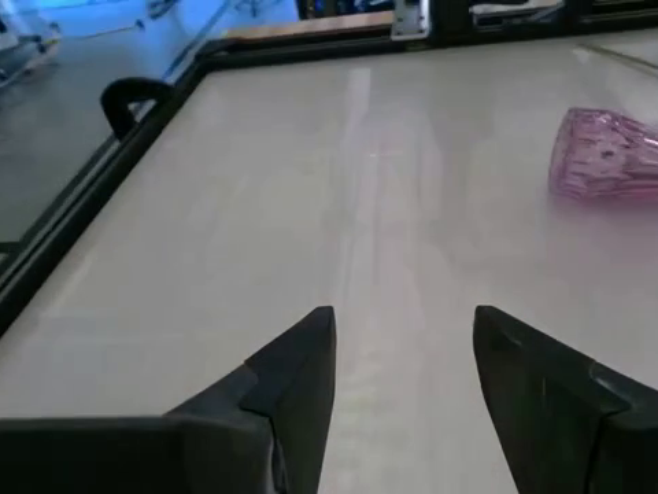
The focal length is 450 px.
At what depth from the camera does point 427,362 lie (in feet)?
0.878

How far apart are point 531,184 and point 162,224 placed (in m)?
0.329

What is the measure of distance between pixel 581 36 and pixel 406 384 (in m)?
0.533

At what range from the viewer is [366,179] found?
0.411m

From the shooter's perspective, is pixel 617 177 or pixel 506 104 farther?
pixel 506 104

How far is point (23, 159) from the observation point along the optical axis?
2.414m

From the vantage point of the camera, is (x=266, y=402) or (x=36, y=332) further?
(x=36, y=332)

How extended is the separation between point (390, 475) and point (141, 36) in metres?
4.029

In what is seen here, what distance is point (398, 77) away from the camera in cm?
54.9

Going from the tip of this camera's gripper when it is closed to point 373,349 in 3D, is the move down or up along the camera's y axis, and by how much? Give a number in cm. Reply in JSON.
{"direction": "down", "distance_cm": 4.5}

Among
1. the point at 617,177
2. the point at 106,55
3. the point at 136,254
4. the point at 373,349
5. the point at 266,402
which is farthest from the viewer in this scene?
the point at 106,55

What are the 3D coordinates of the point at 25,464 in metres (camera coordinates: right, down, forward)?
(-0.025, 0.018, 0.038)

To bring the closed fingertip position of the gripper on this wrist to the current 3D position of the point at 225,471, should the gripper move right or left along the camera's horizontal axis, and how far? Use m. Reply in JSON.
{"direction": "left", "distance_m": 0.029}

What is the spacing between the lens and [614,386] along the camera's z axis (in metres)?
0.063

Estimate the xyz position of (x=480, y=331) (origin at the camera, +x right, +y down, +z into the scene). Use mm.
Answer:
(35, 19, 99)

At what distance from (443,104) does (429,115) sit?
1.05 inches

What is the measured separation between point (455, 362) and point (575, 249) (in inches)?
5.09

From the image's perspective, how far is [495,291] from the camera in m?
0.295

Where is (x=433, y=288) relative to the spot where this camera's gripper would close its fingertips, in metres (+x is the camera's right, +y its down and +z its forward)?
(0.055, 0.009, 0.198)

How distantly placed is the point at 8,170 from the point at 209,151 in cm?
239.0

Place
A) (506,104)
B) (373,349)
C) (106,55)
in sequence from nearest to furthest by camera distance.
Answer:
(373,349), (506,104), (106,55)

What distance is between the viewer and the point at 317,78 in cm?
58.4

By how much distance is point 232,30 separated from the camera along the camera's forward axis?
74.6 cm

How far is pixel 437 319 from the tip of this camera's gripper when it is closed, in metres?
0.190

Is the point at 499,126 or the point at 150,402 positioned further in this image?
the point at 499,126

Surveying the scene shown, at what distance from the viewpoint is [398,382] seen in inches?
10.34

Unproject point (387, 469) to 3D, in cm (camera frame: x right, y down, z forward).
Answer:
(3.1, 11.7, 22.9)
